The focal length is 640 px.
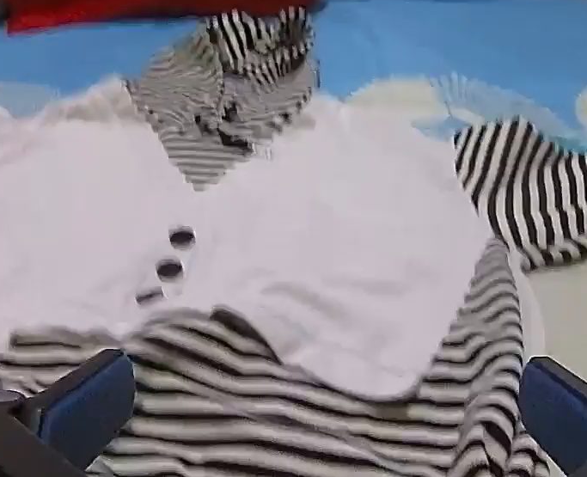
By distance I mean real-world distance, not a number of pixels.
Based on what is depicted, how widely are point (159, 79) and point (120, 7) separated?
0.34m

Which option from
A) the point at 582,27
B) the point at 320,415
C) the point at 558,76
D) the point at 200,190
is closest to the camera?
the point at 320,415

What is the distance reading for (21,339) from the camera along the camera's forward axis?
416 mm

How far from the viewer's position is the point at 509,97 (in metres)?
0.77

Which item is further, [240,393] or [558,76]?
[558,76]

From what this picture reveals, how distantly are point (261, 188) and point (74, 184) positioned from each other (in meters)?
0.18

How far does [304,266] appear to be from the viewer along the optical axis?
1.616ft

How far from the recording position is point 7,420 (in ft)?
0.28

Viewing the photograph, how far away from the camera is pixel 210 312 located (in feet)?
1.40

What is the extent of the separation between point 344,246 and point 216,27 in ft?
1.65

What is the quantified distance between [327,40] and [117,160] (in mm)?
453

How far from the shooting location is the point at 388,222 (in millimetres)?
543

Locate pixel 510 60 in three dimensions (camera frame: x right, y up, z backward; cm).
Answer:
(31.8, 26.2, -88.6)

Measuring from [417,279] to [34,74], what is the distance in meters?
0.68

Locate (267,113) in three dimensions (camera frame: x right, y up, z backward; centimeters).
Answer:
(-3.0, 14.3, -72.9)

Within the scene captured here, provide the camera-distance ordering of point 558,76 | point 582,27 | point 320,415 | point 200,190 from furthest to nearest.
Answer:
point 582,27, point 558,76, point 200,190, point 320,415

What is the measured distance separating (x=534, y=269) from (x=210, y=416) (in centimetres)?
27.5

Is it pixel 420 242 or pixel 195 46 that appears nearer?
pixel 420 242

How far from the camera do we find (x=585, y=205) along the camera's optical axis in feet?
1.78

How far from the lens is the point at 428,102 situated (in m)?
0.76

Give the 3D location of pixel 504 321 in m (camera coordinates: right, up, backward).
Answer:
(0.145, -0.058, -0.426)

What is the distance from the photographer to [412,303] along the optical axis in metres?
0.45

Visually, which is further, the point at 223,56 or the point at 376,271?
the point at 223,56
